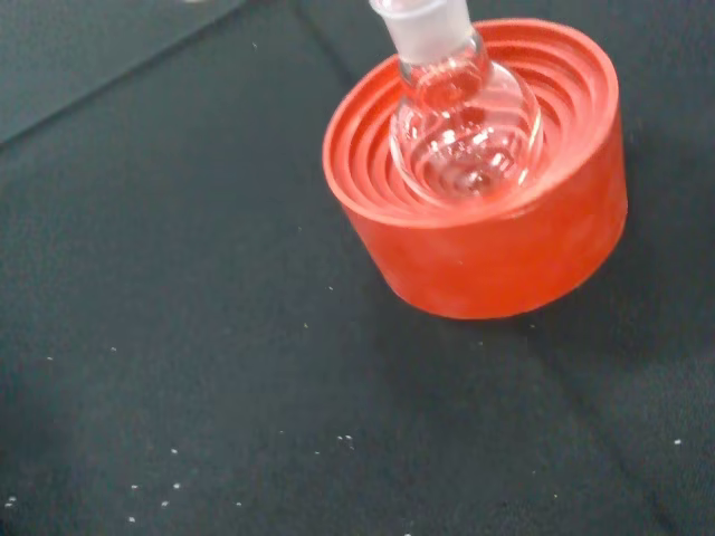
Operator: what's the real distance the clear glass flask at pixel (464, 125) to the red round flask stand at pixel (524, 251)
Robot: 4.3 centimeters
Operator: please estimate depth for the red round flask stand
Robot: 20.1 centimeters
